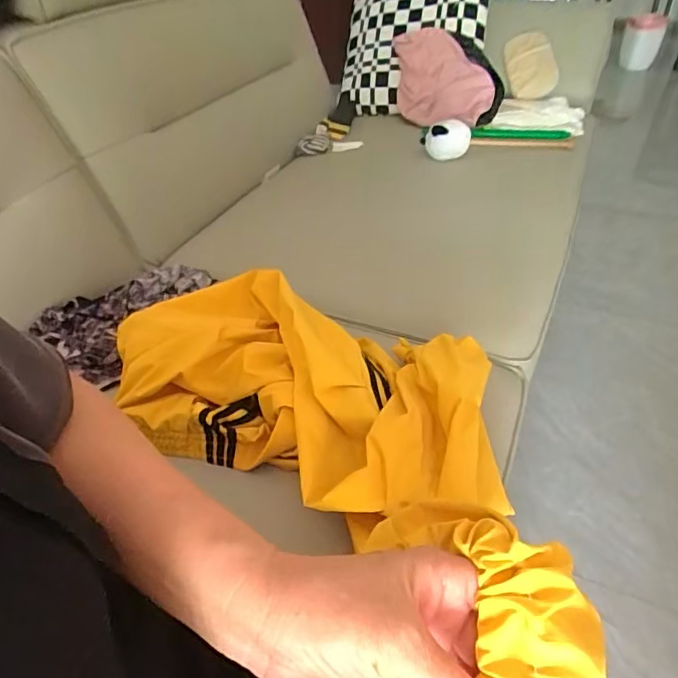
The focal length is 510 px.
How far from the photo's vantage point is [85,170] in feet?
2.807

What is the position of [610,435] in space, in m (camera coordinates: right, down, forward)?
(0.578, 0.206, 1.076)

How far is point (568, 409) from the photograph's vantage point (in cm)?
113.3

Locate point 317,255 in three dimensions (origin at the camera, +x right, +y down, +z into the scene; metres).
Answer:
(-0.058, -0.228, 1.382)

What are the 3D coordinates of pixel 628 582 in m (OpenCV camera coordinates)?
(0.492, 0.413, 0.860)

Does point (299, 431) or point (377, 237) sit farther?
point (377, 237)

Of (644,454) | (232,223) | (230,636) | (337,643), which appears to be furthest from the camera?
(232,223)

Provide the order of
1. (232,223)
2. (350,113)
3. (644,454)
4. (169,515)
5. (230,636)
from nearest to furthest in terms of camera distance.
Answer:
(230,636) < (169,515) < (644,454) < (232,223) < (350,113)

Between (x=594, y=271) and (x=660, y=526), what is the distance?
2.400ft

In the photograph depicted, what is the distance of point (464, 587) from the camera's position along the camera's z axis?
0.230m

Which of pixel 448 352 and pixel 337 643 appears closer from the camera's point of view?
pixel 337 643

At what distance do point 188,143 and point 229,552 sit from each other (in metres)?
1.026

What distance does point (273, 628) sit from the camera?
8.38 inches

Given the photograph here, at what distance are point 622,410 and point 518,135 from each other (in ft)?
2.332

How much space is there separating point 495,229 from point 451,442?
36.85 inches

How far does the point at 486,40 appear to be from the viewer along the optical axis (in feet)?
4.610

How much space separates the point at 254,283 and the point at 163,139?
535 mm

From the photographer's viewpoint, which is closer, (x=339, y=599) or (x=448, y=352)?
(x=339, y=599)

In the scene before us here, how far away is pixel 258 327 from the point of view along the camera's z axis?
0.663m

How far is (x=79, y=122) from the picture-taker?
85.7cm

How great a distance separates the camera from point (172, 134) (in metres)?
1.022

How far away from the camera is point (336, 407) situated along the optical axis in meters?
0.548

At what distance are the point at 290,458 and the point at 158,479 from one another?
323 millimetres
